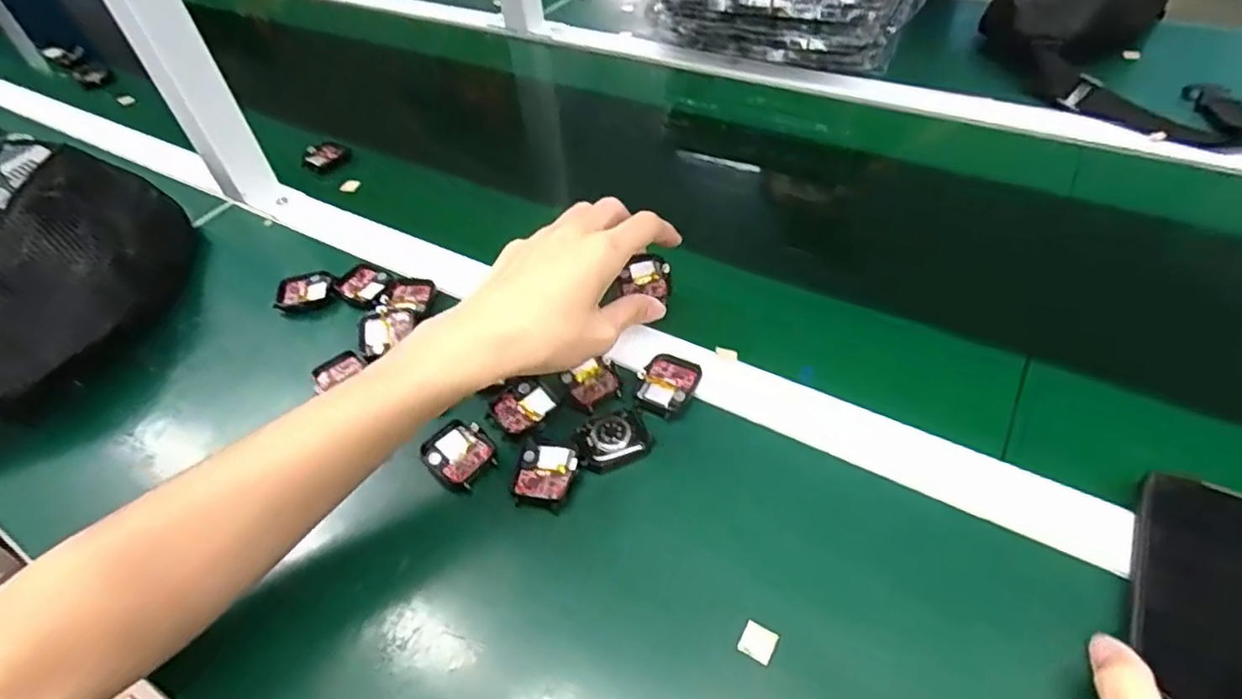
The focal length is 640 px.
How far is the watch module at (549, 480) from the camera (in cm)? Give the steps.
Edges: (551, 441), (536, 506)
Real size ≈ 4.0 cm
Size in the image = √((551 - 536)² + (506 - 441)²) = 67 px
Depth = focal length · real size / size in the image = 640 · 4.0 / 67 = 38.2 cm
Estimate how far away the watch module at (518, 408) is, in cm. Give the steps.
Edges: (546, 384), (500, 430)
Real size ≈ 4.2 cm
Size in the image = √((546 - 500)² + (430 - 384)²) = 65 px
Depth = focal length · real size / size in the image = 640 · 4.2 / 65 = 41.4 cm
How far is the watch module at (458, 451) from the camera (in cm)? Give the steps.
Edges: (433, 476), (484, 431)
Real size ≈ 4.3 cm
Size in the image = √((484 - 433)² + (476 - 431)²) = 68 px
Depth = focal length · real size / size in the image = 640 · 4.3 / 68 = 40.5 cm
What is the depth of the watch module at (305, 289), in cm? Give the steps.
Edges: (276, 293), (333, 288)
Real size ≈ 4.7 cm
Size in the image = √((333 - 276)² + (293 - 288)²) = 57 px
Depth = focal length · real size / size in the image = 640 · 4.7 / 57 = 52.8 cm
